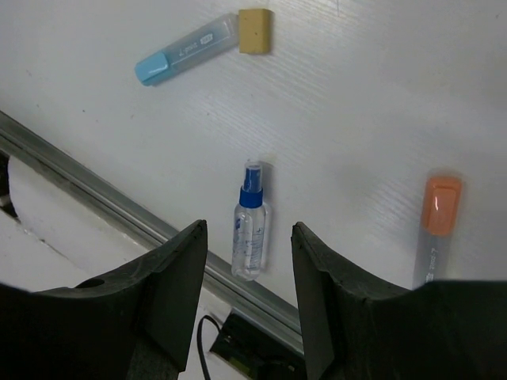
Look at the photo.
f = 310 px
From the viewpoint of this photo, the blue-capped bottle at (250, 210) is 0.299 m away.
In the gripper's forward direction, the gap from the tips to the tan block measures 0.173 m.
